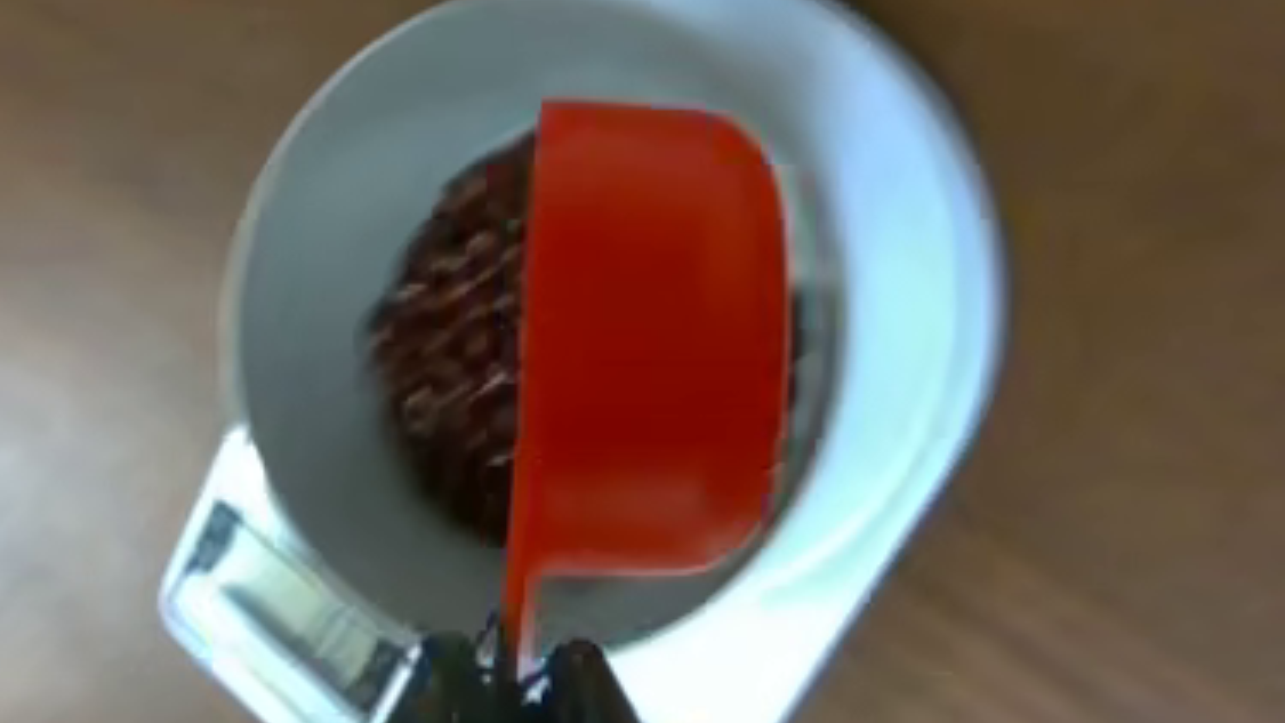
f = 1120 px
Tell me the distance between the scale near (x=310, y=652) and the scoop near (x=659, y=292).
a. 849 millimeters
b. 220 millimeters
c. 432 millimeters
b
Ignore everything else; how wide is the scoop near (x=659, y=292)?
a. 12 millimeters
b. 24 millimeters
b
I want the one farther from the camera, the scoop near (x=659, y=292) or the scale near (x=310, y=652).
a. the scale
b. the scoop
a
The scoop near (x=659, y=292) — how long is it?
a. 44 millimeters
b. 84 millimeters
a
